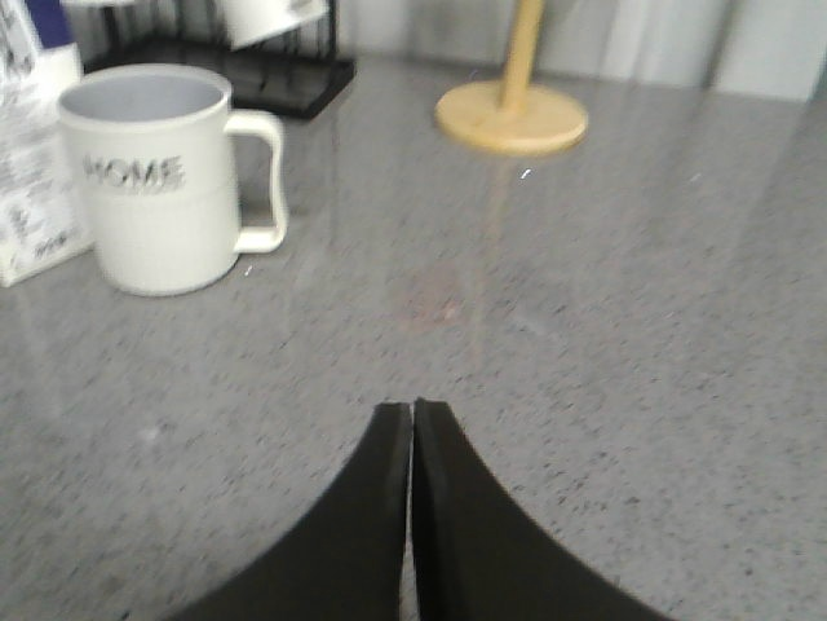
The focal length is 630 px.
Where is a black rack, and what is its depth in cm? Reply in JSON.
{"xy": [291, 74], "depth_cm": 60.4}
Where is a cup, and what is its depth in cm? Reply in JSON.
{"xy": [147, 128], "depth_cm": 30.1}
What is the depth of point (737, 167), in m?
0.526
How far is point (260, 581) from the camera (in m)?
0.062
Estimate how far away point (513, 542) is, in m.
0.071
